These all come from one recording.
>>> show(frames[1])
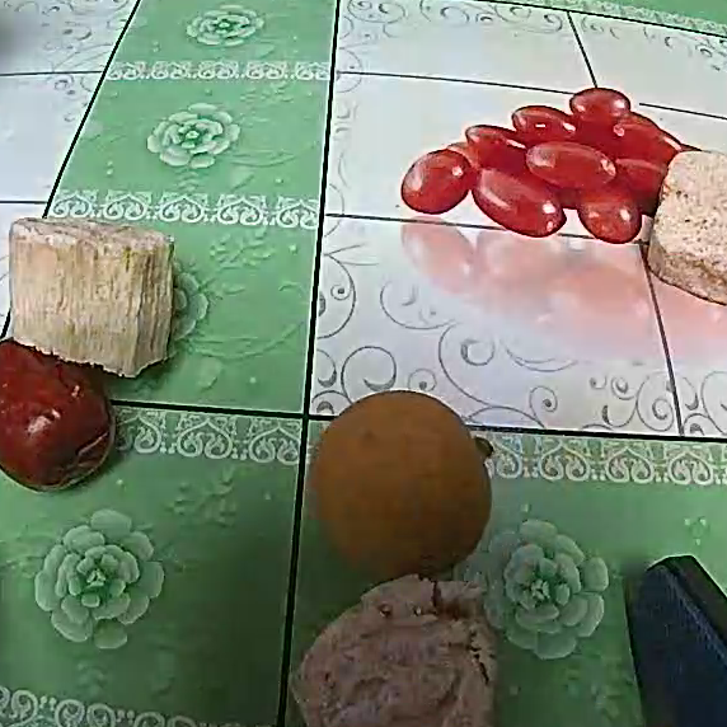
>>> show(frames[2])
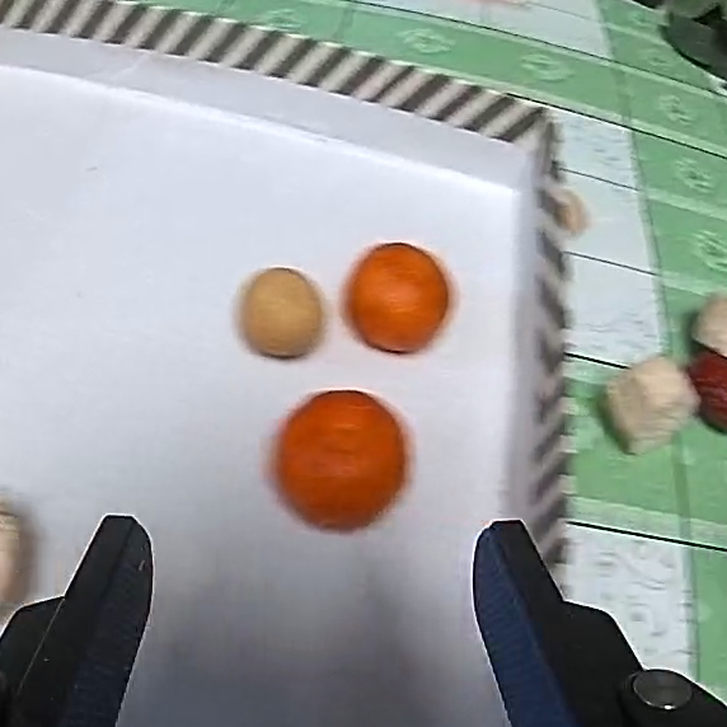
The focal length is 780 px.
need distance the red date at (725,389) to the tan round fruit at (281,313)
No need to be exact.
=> It comes to 139 millimetres.
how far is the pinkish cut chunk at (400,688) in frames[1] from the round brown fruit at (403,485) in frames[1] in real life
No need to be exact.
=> Around 27 millimetres.
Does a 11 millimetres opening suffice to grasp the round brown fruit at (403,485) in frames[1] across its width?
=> nope
